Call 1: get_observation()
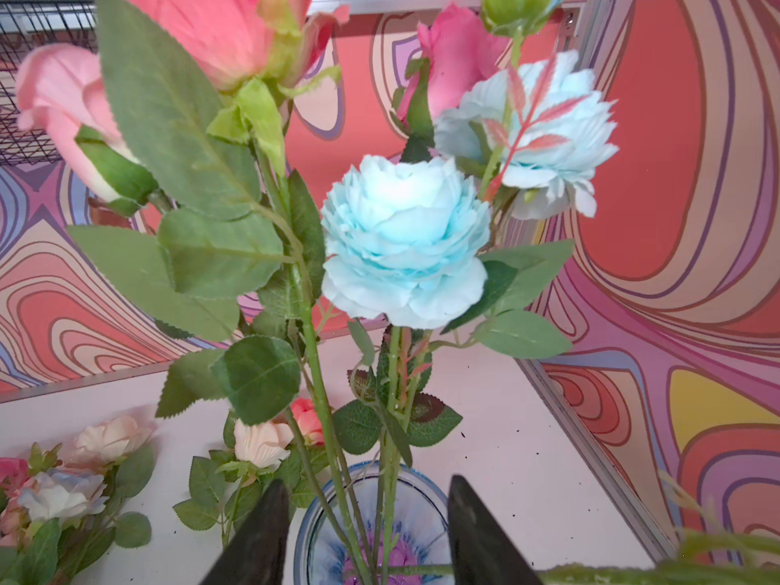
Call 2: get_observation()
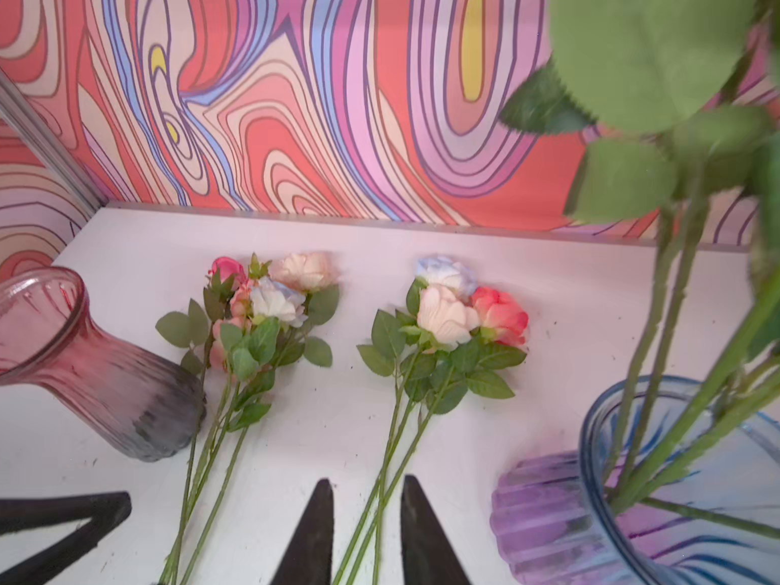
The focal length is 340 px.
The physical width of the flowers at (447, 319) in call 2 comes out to 5.0cm.
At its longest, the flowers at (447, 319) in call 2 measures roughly 7.4cm.
